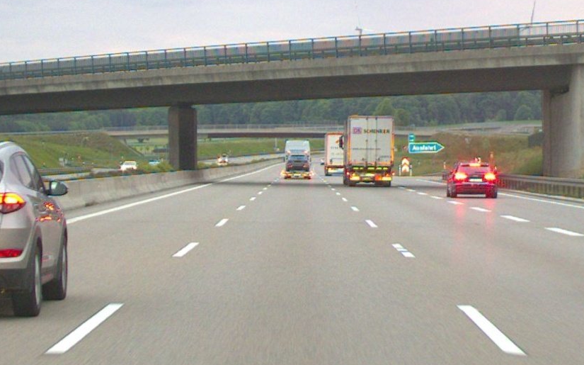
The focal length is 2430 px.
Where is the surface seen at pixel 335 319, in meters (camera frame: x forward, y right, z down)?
(23.64, 0.42, 1.33)

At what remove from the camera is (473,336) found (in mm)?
21313

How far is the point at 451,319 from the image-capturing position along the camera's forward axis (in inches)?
932

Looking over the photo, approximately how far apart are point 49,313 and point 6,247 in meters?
3.15

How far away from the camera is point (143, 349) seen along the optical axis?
2002 cm

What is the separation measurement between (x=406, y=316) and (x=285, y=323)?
5.48 ft

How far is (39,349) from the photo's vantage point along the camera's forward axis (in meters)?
19.9

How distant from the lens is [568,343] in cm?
2062

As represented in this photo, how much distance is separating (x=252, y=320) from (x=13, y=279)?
4167 millimetres

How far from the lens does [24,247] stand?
2009cm

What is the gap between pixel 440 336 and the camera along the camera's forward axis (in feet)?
70.0

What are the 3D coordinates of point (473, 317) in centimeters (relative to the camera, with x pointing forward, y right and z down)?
(2419, 180, 133)

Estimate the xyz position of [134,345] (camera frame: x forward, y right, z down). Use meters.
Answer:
(20.07, -1.30, 1.34)

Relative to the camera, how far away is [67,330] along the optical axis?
2200cm

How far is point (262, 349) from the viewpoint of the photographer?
19.9 metres

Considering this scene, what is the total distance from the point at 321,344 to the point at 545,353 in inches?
78.8
